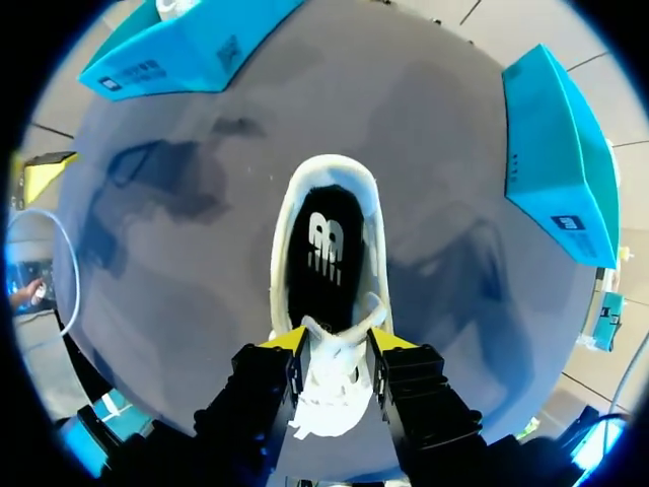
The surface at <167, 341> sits 20.8 cm from the camera.
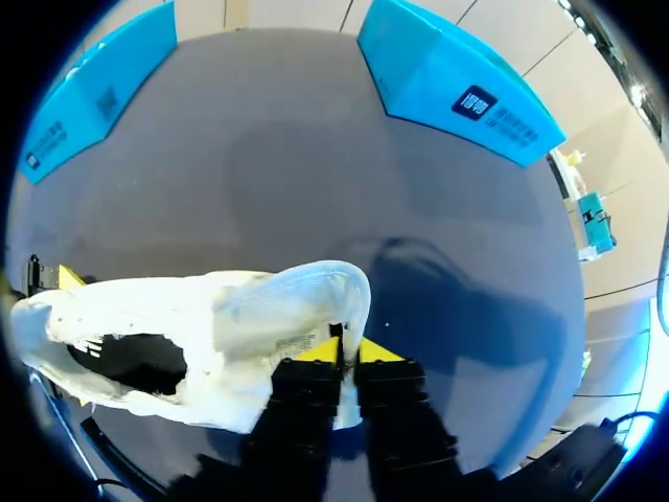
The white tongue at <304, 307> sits 13.0 cm from the camera.
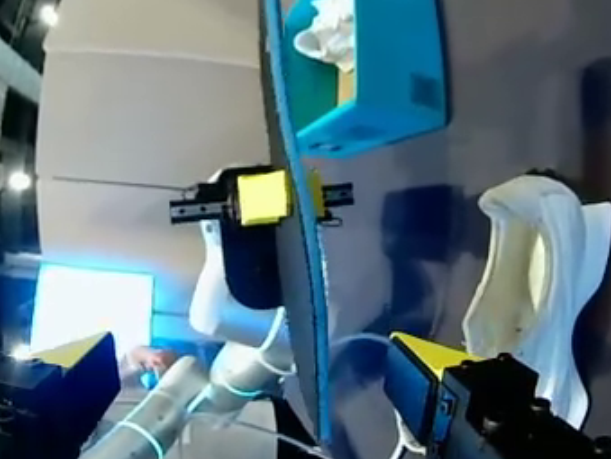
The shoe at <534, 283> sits 29.7 cm from the camera.
